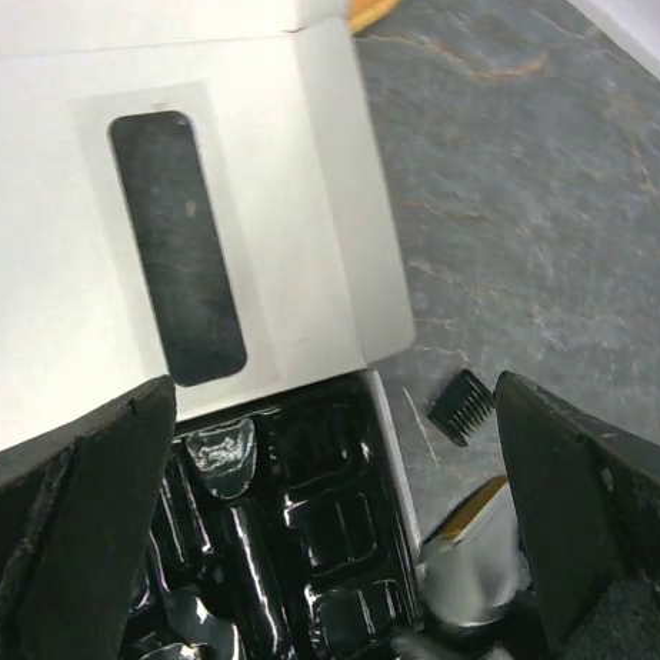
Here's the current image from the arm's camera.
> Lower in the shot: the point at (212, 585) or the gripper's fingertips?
The point at (212, 585) is lower in the shot.
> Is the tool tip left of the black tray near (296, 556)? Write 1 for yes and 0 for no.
0
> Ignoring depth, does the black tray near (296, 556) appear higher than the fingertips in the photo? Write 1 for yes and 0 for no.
0.
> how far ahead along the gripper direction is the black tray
Roughly 3 centimetres ahead of the tips.
